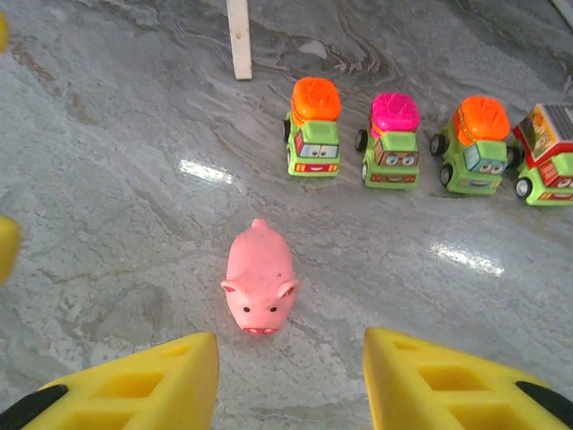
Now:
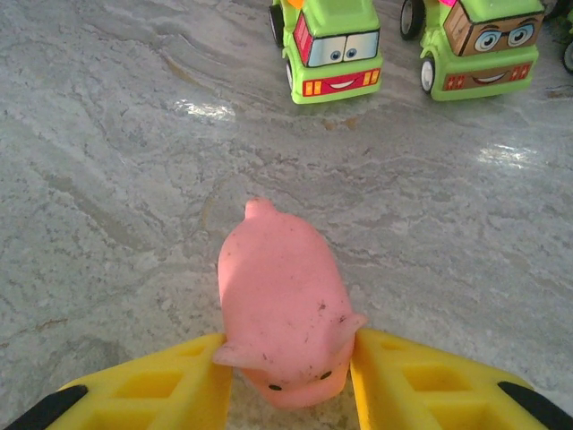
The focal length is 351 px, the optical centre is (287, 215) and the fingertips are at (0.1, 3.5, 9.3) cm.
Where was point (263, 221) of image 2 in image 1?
[260, 229]
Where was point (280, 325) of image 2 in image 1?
[256, 278]
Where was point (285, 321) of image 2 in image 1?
[259, 276]
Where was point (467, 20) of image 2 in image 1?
[381, 148]
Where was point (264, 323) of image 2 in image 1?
[248, 275]
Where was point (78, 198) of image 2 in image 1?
[152, 204]
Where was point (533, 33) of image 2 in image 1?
[414, 161]
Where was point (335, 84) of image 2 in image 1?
[312, 168]
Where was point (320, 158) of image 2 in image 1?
[298, 206]
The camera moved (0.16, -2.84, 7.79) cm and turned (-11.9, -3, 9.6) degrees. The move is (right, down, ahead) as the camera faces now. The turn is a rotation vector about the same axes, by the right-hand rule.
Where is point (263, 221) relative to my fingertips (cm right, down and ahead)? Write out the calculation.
Same point in image 1: (260, 229)
Lens distortion: small
With the camera's turn undone = (260, 229) rotated by (11.9, 3, -9.6) degrees = (275, 159)
Parallax in y = 159 − 221 = -62 px
Pixels from centre = 159 − 215 = -56 px
Depth = (focal length × move down − pixels from centre × move ahead) ÷ parallax = (351 × (-2.84) − (-56) × 7.79) ÷ (-62) = (-996.84 − (-436.24)) ÷ (-62) = -560.6 ÷ (-62) = 9.0 cm
Right of the camera = (x − centre x) × depth ÷ focal length = (263 − 287) × 9.0 ÷ 351 = -0.6 cm
Down from the camera = (y − centre y) × depth ÷ focal length = (221 − 215) × 9.0 ÷ 351 = 0.2 cm
From the fingertips = (right, down, depth) − fingertips = (-0.6, 0.2, 9.0) − (0.1, 3.5, 9.3) = (-0.7, -3.3, -0.3) cm
Would the fingertips close on that exact spot? no
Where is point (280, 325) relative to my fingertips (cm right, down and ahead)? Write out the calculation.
Same point in image 1: (256, 278)
Lens distortion: small
With the camera's turn undone = (256, 278) rotated by (11.9, 3, -9.6) degrees = (279, 207)
Parallax in y = 207 − 325 = -118 px
Pixels from centre = 207 − 215 = -8 px
Depth = (focal length × move down − pixels from centre × move ahead) ÷ parallax = (351 × (-2.84) − (-8) × 7.79) ÷ (-118) = (-996.84 − (-62.32)) ÷ (-118) = -934.52 ÷ (-118) = 7.9 cm
Right of the camera = (x − centre x) × depth ÷ focal length = (280 − 287) × 7.9 ÷ 351 = -0.2 cm
Down from the camera = (y − centre y) × depth ÷ focal length = (325 − 215) × 7.9 ÷ 351 = 2.5 cm
From the fingertips = (right, down, depth) − fingertips = (-0.2, 2.5, 7.9) − (0.1, 3.5, 9.3) = (-0.3, -1.0, -1.4) cm
Would the fingertips close on that exact spot? maybe
